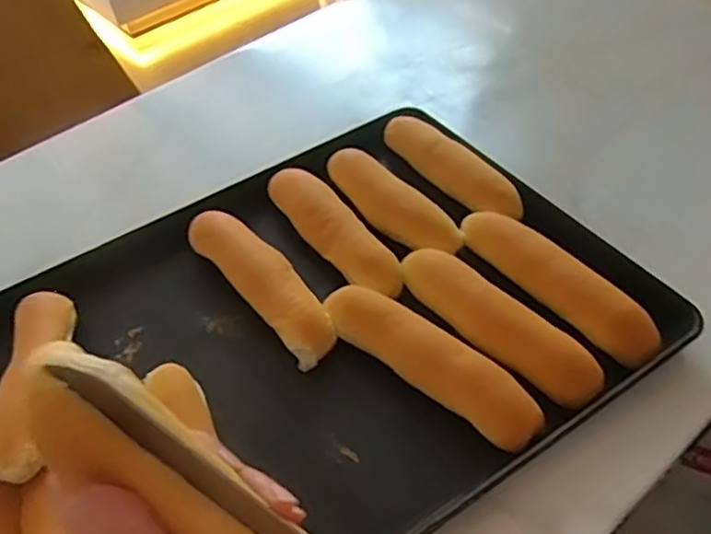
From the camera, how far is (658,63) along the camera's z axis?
3.542ft

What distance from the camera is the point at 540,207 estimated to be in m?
0.599

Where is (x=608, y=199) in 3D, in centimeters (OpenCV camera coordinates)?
(49.7, -13.3, 128.2)

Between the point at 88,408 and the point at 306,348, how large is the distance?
0.948 feet

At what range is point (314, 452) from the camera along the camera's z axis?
475mm

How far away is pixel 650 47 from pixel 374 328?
0.851 metres

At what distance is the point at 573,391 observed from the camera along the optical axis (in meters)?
0.481

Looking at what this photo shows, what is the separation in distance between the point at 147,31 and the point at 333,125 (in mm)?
1779

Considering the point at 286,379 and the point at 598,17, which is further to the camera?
the point at 598,17

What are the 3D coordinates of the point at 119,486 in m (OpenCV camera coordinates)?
(-0.085, 0.079, 0.233)

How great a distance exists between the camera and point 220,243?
0.578m

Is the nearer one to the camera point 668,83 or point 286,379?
point 286,379

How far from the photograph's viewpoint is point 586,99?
48.38 inches

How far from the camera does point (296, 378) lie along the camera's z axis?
51.9cm

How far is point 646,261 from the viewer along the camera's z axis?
1255 millimetres

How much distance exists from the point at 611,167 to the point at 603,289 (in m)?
0.833

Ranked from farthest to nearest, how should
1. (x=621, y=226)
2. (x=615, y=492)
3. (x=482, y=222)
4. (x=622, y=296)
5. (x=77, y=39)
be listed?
1. (x=621, y=226)
2. (x=77, y=39)
3. (x=482, y=222)
4. (x=622, y=296)
5. (x=615, y=492)

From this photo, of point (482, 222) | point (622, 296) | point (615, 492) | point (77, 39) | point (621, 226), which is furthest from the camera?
point (621, 226)

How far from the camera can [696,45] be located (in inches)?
40.05

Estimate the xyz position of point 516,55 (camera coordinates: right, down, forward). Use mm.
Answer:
(322, -424, 1307)

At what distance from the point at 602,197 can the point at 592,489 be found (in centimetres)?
95.3

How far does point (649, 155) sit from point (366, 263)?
2.733 feet
